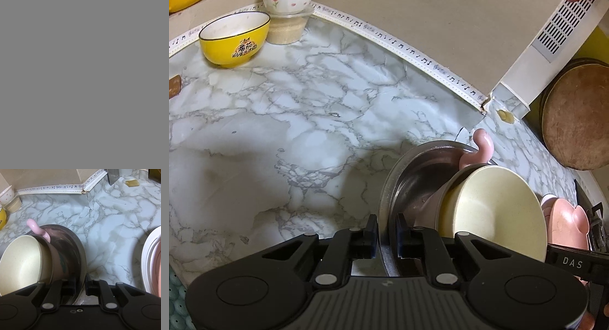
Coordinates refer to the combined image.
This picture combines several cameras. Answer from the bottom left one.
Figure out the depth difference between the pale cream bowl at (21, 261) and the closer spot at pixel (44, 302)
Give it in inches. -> approx. 4.2 inches
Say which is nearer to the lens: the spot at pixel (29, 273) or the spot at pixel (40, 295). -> the spot at pixel (40, 295)
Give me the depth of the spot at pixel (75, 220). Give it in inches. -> approx. 11.6 inches
